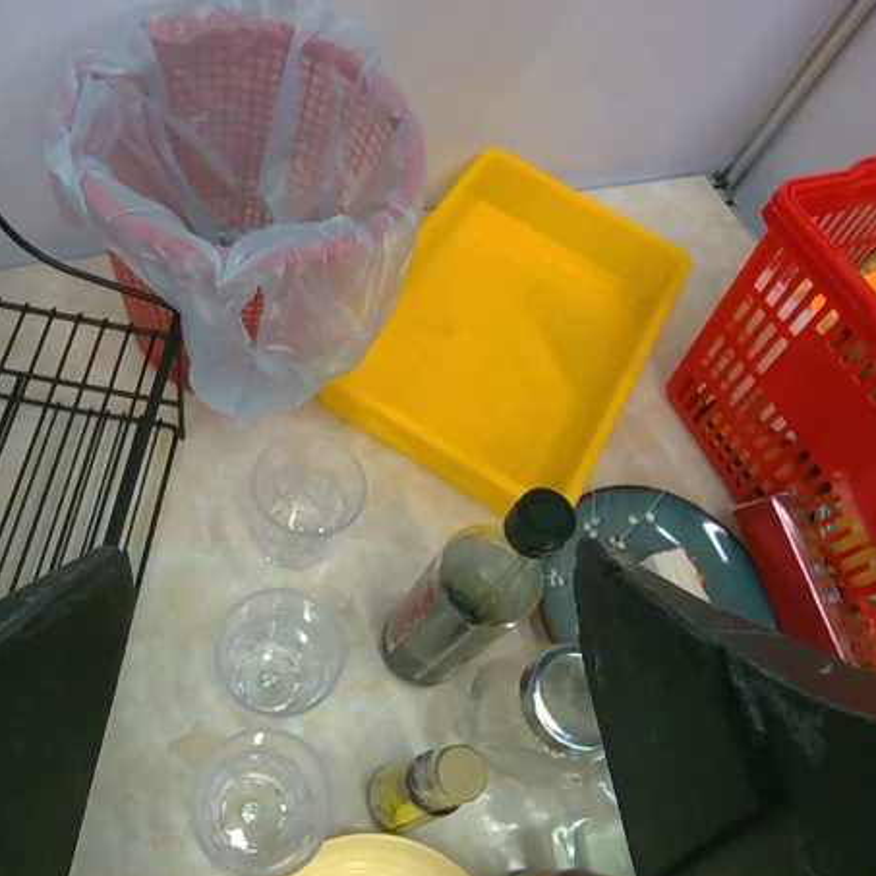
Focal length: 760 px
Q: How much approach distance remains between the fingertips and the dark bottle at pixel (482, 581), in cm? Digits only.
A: 14.2
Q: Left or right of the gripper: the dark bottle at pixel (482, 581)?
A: right
